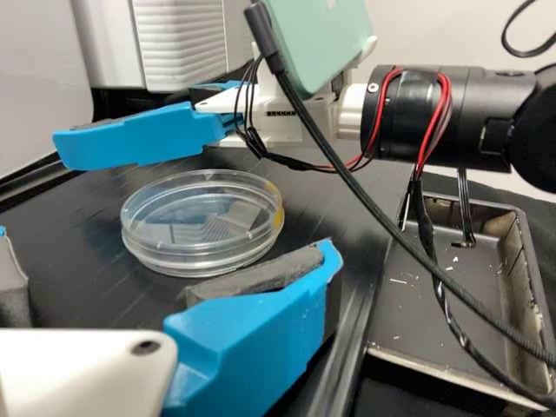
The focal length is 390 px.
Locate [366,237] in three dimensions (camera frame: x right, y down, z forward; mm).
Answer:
(54, 19, 233)

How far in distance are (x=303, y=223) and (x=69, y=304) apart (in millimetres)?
135

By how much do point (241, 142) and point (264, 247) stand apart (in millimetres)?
82

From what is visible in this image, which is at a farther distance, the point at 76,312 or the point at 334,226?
the point at 334,226

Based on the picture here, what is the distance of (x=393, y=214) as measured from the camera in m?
0.256

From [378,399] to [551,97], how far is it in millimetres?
241

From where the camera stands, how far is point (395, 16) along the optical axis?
55.7cm

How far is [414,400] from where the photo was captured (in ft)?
0.987

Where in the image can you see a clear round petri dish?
(201, 230)

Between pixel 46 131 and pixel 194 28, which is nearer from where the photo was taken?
pixel 46 131

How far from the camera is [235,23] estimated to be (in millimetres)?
516

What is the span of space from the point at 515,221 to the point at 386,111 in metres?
0.345

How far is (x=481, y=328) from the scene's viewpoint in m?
0.378

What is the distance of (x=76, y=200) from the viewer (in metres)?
0.270

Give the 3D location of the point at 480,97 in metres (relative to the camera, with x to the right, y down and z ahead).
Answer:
(0.103, -0.054, 0.196)

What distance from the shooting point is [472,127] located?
0.652ft

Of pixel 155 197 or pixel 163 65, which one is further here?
pixel 163 65

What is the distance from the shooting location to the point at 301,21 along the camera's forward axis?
0.173 metres
